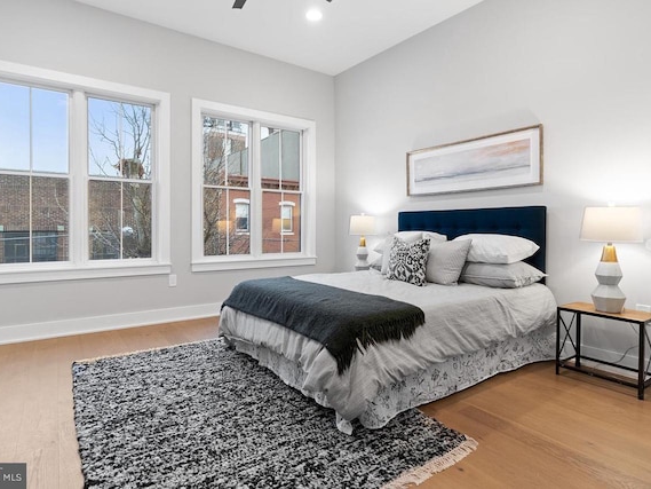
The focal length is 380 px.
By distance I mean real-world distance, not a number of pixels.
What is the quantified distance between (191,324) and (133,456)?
7.68 feet

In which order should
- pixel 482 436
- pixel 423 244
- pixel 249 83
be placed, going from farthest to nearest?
pixel 249 83 > pixel 423 244 > pixel 482 436

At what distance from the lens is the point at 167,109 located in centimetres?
394

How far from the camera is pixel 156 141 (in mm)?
3980

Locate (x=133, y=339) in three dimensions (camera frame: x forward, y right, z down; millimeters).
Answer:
(3374, -1715, 846)

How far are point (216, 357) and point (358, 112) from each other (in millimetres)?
3444

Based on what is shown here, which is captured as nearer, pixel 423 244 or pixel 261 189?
pixel 423 244

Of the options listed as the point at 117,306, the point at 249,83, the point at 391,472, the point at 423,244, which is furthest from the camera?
the point at 249,83

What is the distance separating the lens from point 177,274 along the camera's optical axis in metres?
4.08

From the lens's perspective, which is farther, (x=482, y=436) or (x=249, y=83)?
(x=249, y=83)

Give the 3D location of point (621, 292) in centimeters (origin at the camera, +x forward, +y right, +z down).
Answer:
(256, 192, 31)

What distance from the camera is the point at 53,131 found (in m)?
3.49

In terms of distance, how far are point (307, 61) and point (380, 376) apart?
4.10 m

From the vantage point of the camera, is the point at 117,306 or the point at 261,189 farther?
the point at 261,189

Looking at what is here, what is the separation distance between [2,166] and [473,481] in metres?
4.14

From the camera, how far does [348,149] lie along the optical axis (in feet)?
16.6

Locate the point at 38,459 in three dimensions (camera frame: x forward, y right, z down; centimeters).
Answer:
(161, -123, 92)

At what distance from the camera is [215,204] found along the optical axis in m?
4.44

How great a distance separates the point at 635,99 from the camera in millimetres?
2656

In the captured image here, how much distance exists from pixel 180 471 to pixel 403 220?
322cm

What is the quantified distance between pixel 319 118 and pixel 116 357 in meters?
3.72

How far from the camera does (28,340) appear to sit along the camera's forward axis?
3264mm

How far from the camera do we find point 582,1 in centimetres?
287
